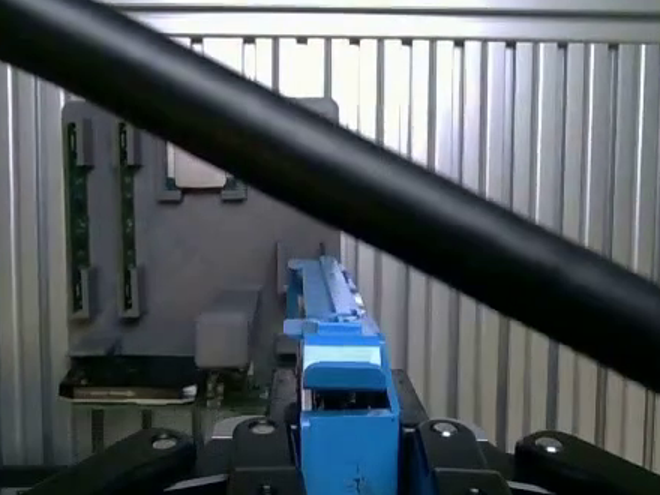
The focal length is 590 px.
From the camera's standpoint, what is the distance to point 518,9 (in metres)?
0.457

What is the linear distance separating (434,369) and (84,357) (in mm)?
263

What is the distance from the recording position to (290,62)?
0.446 metres

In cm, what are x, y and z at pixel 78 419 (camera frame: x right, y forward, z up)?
(-19.6, 45.2, -13.4)

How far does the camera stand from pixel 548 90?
0.464 meters

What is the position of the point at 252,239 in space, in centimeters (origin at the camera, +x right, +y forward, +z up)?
(-5.9, 44.4, 0.6)

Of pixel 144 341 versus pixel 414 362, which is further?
pixel 414 362

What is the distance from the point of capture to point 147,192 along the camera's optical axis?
1.429ft

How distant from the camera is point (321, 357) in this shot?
12.5 cm

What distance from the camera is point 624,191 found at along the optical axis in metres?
0.473

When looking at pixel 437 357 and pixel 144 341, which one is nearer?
pixel 144 341

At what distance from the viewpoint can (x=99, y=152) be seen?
42.9 centimetres

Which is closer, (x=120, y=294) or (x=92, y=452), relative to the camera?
(x=120, y=294)

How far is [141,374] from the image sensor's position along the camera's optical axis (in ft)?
1.280

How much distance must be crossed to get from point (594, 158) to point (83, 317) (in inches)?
16.04

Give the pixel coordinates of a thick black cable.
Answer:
(267, 158)

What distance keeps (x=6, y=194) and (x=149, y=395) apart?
198 mm

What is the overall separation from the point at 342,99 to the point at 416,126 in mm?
60
